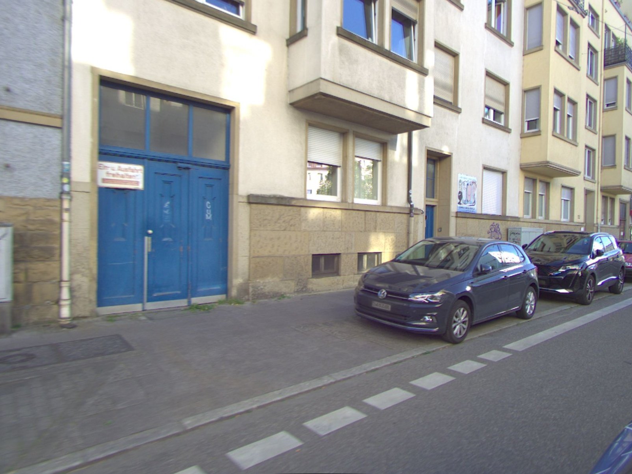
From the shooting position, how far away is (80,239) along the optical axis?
596 cm

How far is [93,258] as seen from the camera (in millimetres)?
6081

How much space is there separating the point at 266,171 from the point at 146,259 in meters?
2.79

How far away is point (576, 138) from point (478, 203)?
21.8 ft

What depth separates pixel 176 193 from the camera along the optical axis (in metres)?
7.08

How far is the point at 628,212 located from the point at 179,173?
1200 inches

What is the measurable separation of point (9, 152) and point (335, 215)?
236 inches

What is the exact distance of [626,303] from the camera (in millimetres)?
8701

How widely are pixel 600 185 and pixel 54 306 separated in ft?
84.4

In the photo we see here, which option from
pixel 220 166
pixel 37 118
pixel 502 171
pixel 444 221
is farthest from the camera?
pixel 502 171

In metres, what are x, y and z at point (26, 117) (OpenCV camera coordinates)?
(-4.00, -1.59, 5.47)

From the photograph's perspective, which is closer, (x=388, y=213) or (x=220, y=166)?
(x=220, y=166)

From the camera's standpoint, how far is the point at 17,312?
5442 mm

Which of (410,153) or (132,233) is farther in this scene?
(410,153)

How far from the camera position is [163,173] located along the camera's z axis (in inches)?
273

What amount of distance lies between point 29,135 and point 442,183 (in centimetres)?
1065

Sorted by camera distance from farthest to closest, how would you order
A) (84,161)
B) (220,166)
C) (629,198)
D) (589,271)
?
(629,198) → (589,271) → (220,166) → (84,161)

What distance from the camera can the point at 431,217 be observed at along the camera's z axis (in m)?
12.6

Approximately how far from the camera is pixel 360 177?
10583mm

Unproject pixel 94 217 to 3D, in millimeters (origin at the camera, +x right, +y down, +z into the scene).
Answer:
(-3386, -283, 6049)

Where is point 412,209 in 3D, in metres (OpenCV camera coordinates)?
(2.66, -0.71, 10.70)

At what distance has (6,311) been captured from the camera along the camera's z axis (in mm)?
5085

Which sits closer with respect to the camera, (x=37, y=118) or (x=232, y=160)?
(x=37, y=118)
